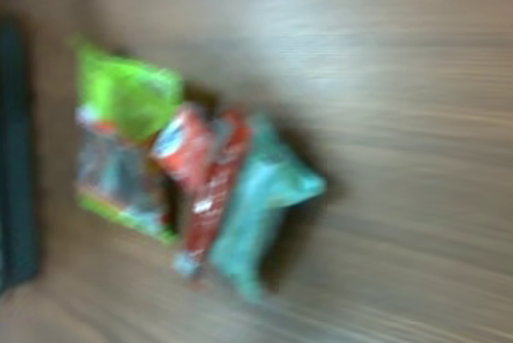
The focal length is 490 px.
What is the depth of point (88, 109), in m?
0.452
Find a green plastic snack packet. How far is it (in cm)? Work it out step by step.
Position in the image: (132, 92)
Endpoints: (129, 59), (129, 225)
Span in the image = 225 − 59 = 166 px
True span ≈ 15.0 cm
Depth = focal length × true span ÷ span in the image = 490 × 15.0 ÷ 166 = 44.3 cm
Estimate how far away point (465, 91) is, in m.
0.305
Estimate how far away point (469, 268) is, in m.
0.311
